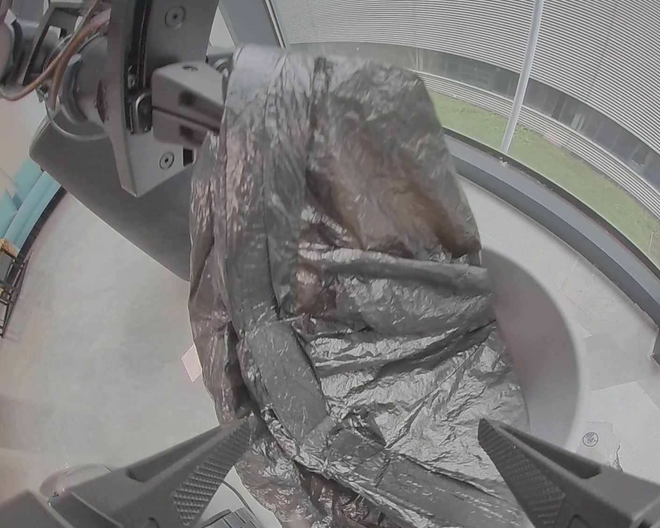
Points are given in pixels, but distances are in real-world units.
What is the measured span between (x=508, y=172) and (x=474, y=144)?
119 millimetres

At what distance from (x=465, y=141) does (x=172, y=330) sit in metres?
0.838

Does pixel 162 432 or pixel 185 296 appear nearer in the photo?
pixel 162 432

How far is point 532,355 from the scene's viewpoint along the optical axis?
15.8 cm

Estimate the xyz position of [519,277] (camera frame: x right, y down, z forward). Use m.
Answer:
(0.153, 0.006, 0.163)

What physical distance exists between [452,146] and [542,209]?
25.9cm

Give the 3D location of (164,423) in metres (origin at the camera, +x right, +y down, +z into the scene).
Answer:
(-0.363, 0.316, 0.396)

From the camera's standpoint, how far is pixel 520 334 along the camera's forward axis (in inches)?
6.81

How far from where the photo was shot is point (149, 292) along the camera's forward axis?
0.601 meters

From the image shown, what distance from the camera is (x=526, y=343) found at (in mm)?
166

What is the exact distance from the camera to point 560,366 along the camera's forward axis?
0.125 meters

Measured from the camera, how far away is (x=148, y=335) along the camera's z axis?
0.526 m

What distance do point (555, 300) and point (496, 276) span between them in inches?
2.14

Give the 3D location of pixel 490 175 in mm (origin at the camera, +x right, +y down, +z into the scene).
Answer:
(347, -210, 465)

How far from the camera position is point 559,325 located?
5.19 inches

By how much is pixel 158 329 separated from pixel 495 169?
877mm

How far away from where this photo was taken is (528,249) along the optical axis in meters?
0.394

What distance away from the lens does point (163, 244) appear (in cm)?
37.8

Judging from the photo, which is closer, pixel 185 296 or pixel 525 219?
pixel 525 219

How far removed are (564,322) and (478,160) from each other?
1.617ft
